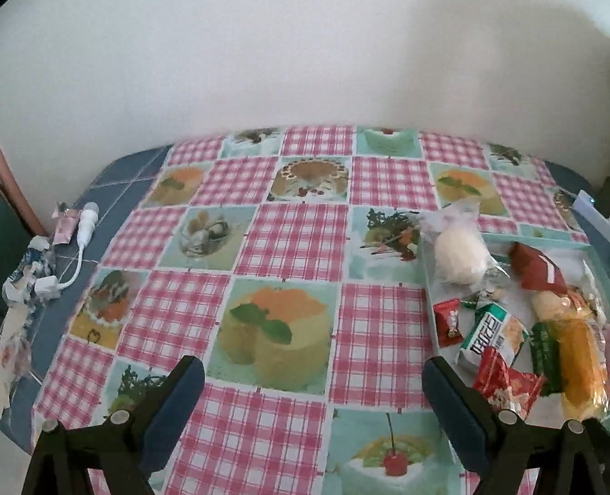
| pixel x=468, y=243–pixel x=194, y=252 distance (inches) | 12.5 |
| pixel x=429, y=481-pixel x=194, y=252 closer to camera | pixel x=429, y=481 |
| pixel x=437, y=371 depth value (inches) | 3.4 |
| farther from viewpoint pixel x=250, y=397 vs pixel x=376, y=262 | pixel x=376, y=262 |
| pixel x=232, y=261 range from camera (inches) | 12.7 |
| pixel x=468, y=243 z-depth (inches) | 9.0 |
